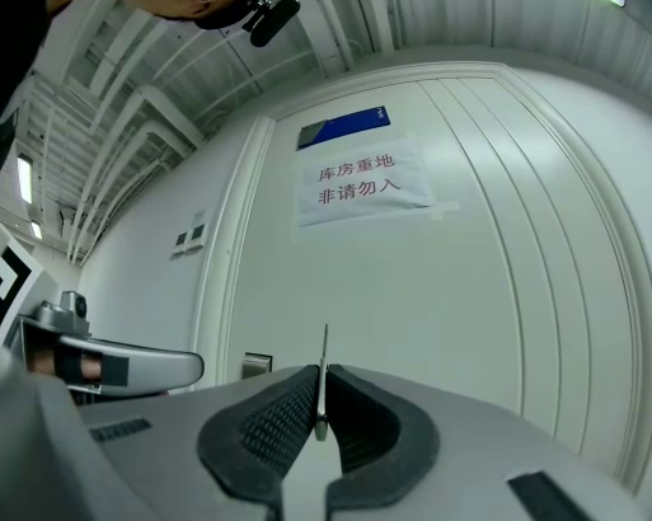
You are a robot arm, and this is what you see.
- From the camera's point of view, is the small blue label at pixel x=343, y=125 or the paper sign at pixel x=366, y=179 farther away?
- the small blue label
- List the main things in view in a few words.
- Door, paper sign, blue plate, wall switches, gripper, ceiling lights
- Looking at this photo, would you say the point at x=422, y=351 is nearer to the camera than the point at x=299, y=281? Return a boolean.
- true
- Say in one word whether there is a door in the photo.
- Yes
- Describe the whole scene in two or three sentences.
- A gripper with dark, textured jaws holds a thin, pointed metallic object in front of a closed pale door. The door carries a blue plate and a white paper with red Chinese writing, and there are switches on the wall to its left. Overhead is a white industrial-looking ceiling with exposed pipes and lights, and part of a person shows at the top left.
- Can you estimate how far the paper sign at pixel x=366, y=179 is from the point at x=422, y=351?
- 14.3 inches
